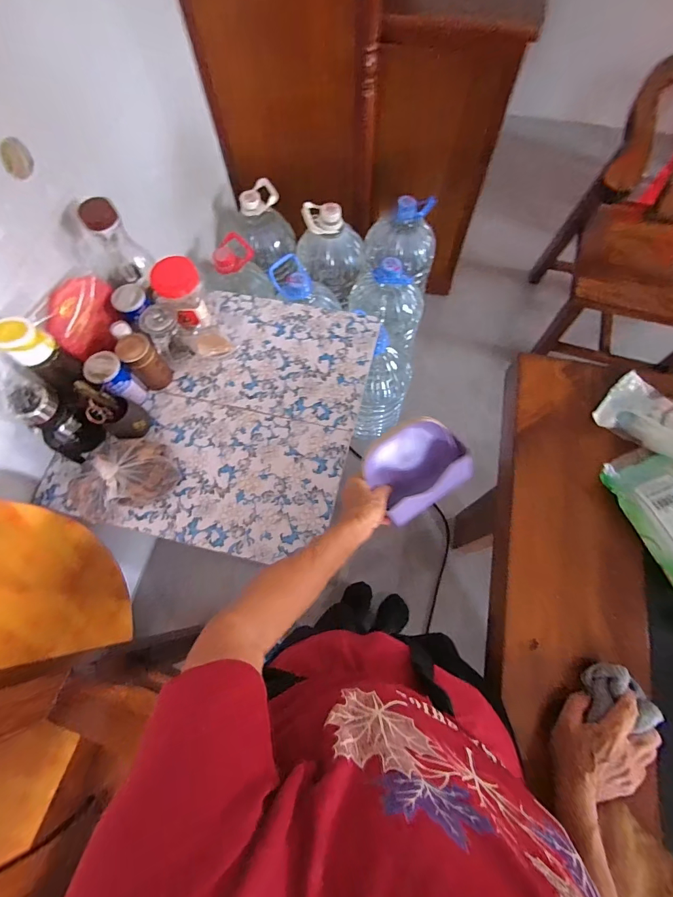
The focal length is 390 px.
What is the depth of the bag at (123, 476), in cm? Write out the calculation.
Endpoints: (66, 504), (176, 464)
Physical size: about 22.9 cm
Size in the image = sqrt((176 - 66)^2 + (504 - 464)^2) = 117 px
Distance = focal length * physical size / size in the image = 390 * 22.9 / 117 = 76.3 cm
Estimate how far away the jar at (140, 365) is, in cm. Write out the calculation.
Endpoints: (124, 336), (165, 388)
Physical size: about 14.0 cm
Size in the image = sqrt((165 - 124)^2 + (388 - 336)^2) = 66 px
Distance = focal length * physical size / size in the image = 390 * 14.0 / 66 = 82.7 cm
